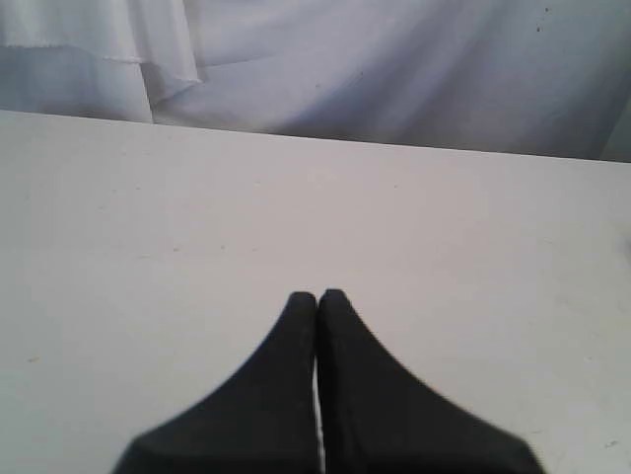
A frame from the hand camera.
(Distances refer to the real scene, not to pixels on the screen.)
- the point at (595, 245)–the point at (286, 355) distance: 51 cm.
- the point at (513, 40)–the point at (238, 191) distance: 53 cm.
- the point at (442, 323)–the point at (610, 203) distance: 32 cm.
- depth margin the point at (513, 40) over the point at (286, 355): 70 cm.
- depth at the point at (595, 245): 50 cm.
